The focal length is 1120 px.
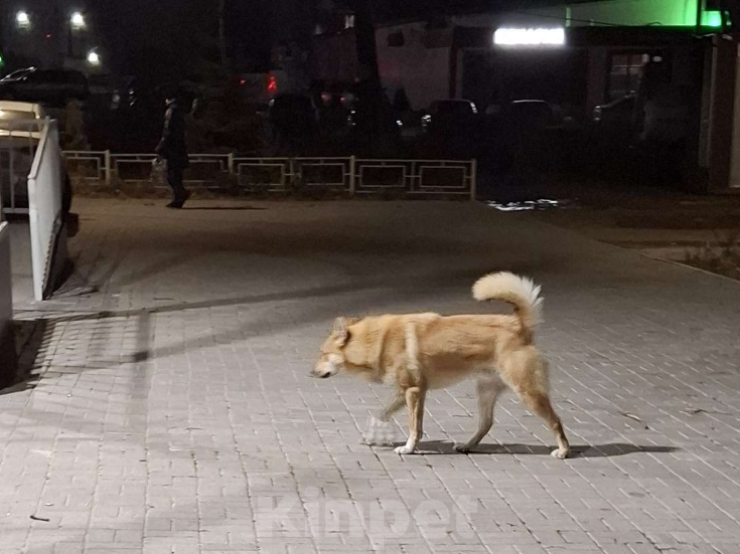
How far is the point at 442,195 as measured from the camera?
2111cm

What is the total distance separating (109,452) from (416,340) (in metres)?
1.77

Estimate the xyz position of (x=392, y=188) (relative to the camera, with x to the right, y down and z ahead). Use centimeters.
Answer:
(43, -170, 2144)

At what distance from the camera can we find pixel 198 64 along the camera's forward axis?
1117 inches

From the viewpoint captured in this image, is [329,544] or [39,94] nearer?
[329,544]

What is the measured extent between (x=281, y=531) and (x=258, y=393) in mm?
2461

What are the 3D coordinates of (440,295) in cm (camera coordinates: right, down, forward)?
(70, 18, 1114)

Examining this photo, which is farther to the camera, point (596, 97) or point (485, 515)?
point (596, 97)

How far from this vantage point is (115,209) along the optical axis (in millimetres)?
19056

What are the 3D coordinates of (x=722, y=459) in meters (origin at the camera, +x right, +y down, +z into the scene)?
(1.93, 1.01, 6.13)

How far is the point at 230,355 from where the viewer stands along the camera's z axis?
8.42m

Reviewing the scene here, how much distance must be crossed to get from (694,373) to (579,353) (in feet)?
3.06

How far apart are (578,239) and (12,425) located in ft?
34.2

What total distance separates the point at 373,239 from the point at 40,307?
6122 millimetres

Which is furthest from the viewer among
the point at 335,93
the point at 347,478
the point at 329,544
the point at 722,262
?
the point at 335,93

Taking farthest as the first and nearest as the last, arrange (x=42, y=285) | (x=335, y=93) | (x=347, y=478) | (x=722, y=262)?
(x=335, y=93), (x=722, y=262), (x=42, y=285), (x=347, y=478)

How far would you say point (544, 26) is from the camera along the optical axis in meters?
28.6

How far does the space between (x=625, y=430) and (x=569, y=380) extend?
1.24m

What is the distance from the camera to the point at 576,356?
862 centimetres

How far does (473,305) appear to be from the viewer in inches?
418

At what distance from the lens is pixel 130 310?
1017cm

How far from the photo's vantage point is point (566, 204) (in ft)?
66.9

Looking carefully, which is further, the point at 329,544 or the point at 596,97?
the point at 596,97
